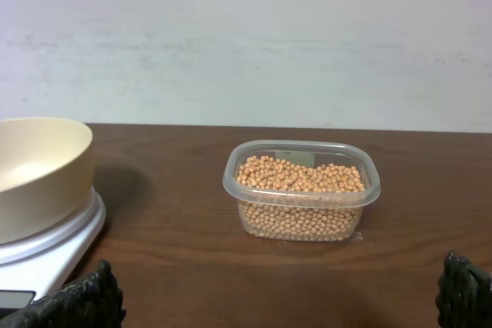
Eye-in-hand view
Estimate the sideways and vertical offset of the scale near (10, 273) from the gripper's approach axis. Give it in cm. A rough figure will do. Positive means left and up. (23, -12)
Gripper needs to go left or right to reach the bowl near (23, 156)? left
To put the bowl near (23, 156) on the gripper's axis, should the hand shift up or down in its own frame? down
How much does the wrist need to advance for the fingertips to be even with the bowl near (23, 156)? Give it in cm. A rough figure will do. 27
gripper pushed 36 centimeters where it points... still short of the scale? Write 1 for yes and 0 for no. 0
